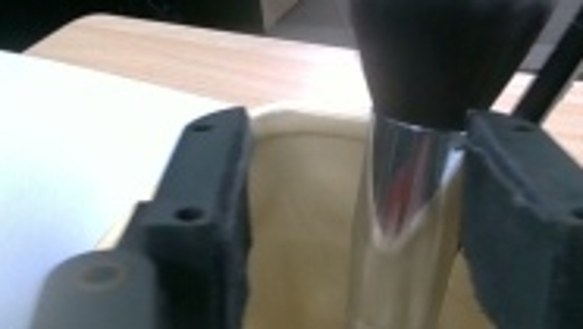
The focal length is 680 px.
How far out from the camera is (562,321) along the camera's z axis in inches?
2.94

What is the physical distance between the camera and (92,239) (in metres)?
0.308

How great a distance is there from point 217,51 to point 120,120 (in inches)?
4.39

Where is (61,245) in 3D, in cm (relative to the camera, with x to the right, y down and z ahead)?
(-10.4, 3.6, 31.0)

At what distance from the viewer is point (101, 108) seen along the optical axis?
1.316 feet

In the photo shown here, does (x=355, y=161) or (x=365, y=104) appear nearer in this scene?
(x=355, y=161)

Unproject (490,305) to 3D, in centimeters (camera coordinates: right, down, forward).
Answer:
(2.6, 1.8, 9.0)

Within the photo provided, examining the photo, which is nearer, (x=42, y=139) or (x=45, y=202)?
(x=45, y=202)

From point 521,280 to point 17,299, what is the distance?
0.840 feet

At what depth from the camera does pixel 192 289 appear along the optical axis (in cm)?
7.6

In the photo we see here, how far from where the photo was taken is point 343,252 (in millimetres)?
178

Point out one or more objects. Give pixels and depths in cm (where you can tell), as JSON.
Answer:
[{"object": "thin dark stick", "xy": [568, 54]}, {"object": "makeup brush", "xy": [418, 155], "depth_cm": 10.6}]

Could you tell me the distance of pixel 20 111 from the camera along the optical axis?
1.378ft

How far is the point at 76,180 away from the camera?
348 millimetres

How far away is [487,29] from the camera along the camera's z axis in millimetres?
92

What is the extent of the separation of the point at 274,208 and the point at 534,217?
0.329 ft

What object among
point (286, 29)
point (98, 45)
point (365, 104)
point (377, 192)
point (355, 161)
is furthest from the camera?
point (286, 29)

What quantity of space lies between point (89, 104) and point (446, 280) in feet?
1.087
